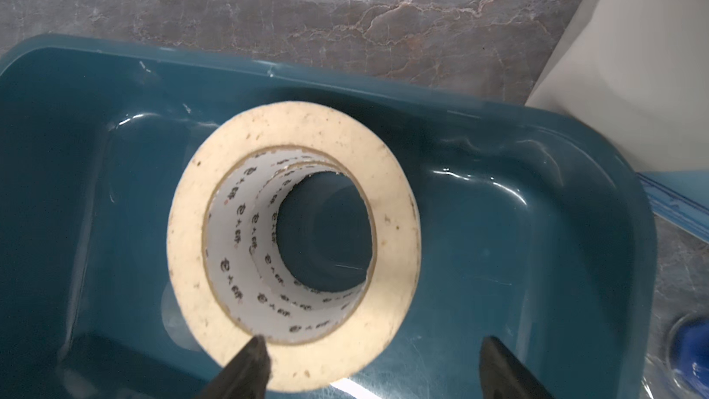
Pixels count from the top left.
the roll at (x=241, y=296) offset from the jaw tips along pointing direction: 4.3 cm.
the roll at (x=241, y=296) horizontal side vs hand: Left.
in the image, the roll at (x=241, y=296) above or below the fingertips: Above.
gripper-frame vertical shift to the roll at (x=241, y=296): Down: 2.0 cm.
